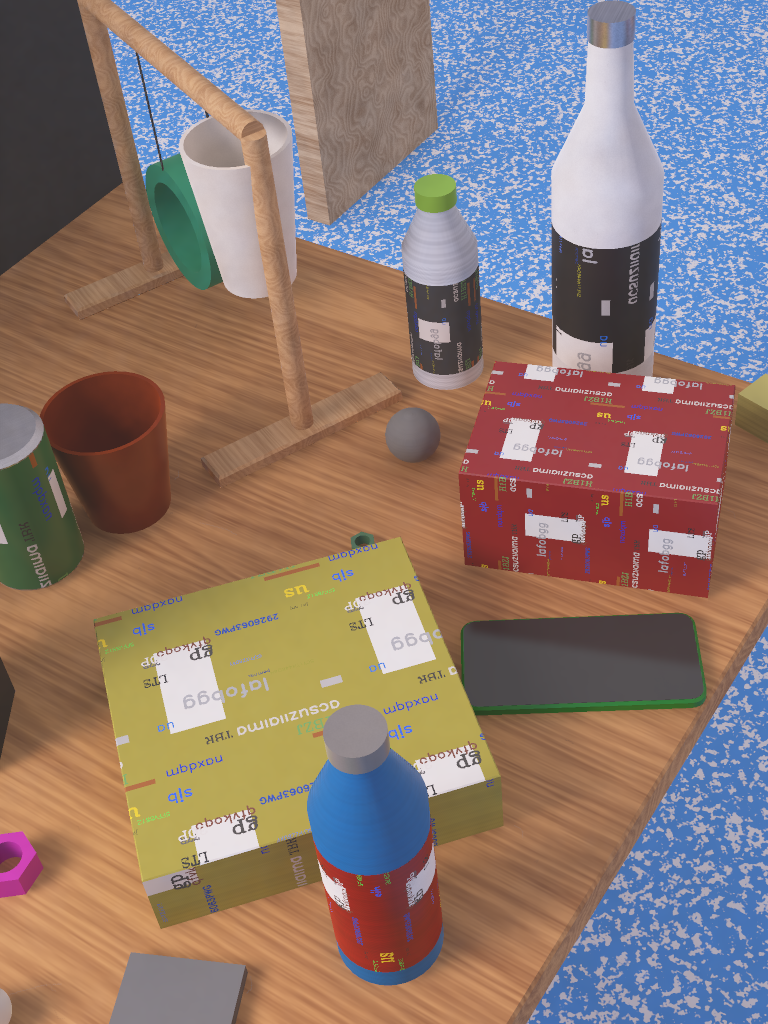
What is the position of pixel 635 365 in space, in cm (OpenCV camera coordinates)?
(18.4, -10.7, 105.0)

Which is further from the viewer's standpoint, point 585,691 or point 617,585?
point 617,585

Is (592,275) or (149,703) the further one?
(592,275)

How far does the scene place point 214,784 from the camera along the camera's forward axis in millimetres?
810

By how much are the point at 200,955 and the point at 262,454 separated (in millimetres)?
394

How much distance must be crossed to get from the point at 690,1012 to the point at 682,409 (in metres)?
0.912

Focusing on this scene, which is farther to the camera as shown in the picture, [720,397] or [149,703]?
[720,397]

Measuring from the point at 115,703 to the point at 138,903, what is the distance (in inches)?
4.62

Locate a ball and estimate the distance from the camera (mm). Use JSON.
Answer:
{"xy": [412, 435], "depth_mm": 1030}

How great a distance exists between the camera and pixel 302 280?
1232 millimetres

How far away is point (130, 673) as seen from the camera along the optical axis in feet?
2.863

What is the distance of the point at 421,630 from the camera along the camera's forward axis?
876 millimetres

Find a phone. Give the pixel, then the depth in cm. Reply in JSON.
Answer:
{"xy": [582, 664], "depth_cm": 90.3}

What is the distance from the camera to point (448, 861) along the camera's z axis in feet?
2.695

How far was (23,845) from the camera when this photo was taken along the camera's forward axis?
0.834 meters

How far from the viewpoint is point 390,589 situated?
902 millimetres

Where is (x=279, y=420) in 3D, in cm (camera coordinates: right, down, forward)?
(-7.9, -6.9, 108.7)

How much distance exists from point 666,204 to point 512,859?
2.084 metres

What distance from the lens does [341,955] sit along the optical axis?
2.561 ft
